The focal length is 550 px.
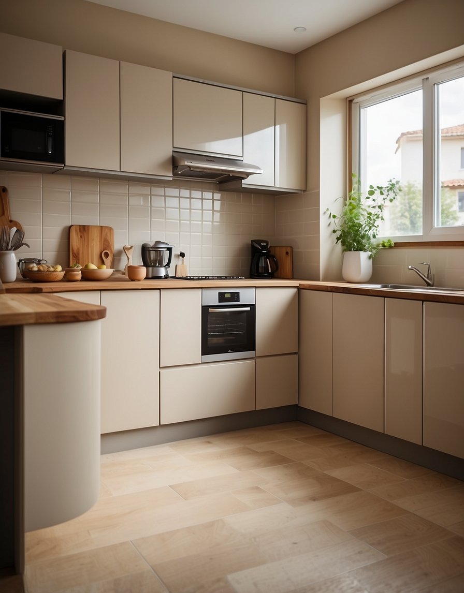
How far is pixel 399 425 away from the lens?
2871 millimetres

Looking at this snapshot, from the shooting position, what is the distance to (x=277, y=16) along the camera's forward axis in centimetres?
359

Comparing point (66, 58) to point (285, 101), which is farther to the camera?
point (285, 101)

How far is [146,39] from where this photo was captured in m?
3.64

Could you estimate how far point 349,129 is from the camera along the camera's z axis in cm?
409

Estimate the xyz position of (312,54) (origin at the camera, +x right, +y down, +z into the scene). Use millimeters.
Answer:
(595, -1799, 4082)

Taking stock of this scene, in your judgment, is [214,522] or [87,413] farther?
[214,522]

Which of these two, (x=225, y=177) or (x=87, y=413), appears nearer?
(x=87, y=413)

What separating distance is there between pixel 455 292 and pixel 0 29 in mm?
3009

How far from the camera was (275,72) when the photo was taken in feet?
13.7

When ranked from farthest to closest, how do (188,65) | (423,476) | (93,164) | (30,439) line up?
(188,65), (93,164), (423,476), (30,439)

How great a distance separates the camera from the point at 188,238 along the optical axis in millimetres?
3953

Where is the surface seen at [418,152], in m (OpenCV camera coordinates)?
(1.22, -0.94, 3.59)

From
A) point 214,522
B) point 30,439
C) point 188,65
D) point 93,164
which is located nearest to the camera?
point 30,439

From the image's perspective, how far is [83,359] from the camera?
1.70 meters

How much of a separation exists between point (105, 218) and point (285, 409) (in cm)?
175

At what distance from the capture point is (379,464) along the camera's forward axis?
2.85 meters

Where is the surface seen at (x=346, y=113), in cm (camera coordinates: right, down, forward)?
(85, -136, 408)

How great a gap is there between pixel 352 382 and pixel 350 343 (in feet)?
0.74

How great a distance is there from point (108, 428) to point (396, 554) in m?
1.63

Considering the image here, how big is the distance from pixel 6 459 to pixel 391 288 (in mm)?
2582

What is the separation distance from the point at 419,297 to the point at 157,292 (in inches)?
54.6

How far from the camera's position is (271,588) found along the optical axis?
5.73ft
